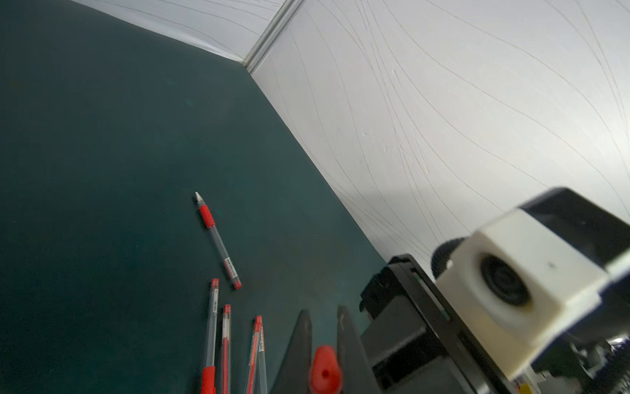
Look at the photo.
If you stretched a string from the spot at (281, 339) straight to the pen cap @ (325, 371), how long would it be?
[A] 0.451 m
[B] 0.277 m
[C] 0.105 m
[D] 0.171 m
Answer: [B]
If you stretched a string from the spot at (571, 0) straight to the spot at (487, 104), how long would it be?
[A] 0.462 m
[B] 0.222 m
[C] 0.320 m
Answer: [B]
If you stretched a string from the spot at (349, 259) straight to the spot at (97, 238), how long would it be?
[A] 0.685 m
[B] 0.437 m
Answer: [B]
